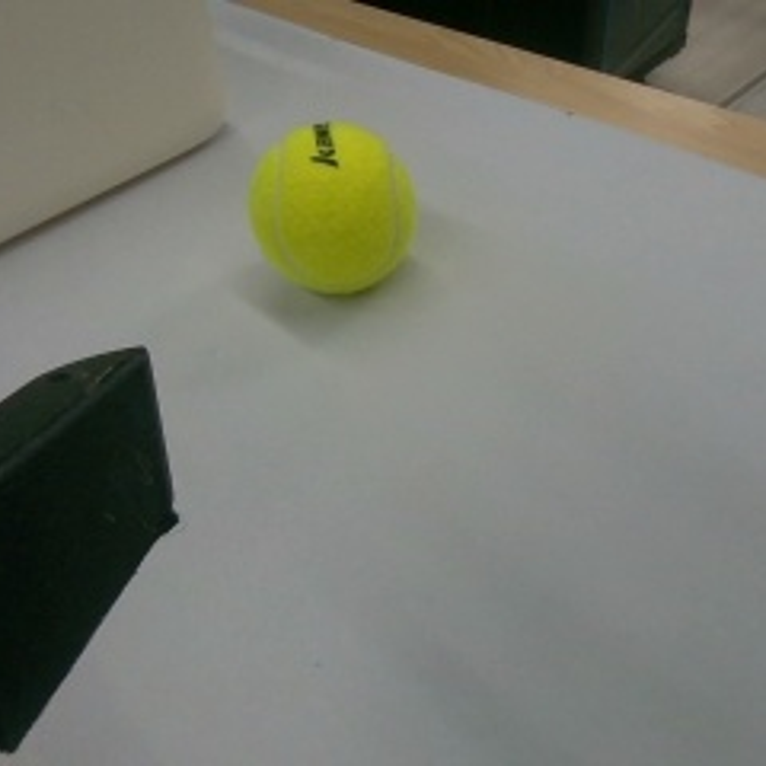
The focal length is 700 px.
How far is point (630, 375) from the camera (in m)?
0.260
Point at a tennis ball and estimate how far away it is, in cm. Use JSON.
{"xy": [330, 193], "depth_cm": 25.1}
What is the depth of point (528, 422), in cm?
24.6
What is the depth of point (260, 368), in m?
0.269
